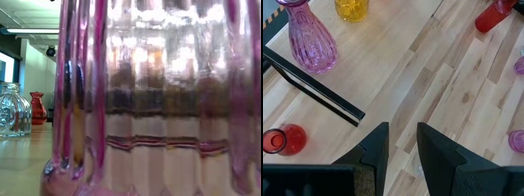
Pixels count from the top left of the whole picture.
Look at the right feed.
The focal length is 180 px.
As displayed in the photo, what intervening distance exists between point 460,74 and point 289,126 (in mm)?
474

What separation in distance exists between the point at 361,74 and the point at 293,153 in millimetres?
229

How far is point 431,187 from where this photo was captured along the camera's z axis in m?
0.08

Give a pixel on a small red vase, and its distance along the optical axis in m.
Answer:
[283, 139], 0.307 m

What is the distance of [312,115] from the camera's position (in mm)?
416

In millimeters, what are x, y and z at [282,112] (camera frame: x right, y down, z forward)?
(-259, 35, 403)

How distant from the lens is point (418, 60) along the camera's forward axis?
0.51m

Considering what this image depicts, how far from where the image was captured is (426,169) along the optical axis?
87 millimetres

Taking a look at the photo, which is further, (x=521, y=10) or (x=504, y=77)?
(x=521, y=10)

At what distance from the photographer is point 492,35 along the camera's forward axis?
0.59 m

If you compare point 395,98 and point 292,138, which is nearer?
point 292,138

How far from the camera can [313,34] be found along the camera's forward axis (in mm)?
230

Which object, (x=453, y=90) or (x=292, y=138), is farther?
(x=453, y=90)

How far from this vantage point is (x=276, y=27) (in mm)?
1232

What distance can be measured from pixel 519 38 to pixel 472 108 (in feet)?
1.08

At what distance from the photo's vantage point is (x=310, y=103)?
1.381ft

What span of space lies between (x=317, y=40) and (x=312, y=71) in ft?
0.22

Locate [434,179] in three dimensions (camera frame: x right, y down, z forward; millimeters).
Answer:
(18, 36, 77)
